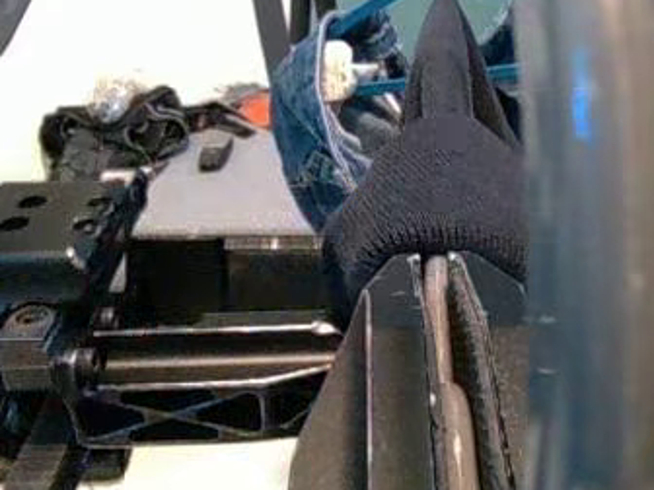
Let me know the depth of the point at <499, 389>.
roughly 2.9 in

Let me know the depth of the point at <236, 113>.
roughly 48.1 in

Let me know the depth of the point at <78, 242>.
roughly 6.3 in

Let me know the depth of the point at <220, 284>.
roughly 7.6 in

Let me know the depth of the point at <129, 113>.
roughly 45.8 in

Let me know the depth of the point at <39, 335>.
roughly 6.0 in

